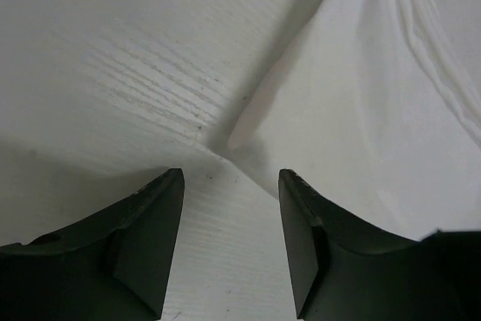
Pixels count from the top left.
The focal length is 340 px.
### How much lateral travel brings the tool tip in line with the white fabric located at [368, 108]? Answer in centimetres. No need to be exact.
9 centimetres to the right.

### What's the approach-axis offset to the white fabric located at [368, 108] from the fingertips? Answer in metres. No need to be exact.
Around 0.08 metres forward.

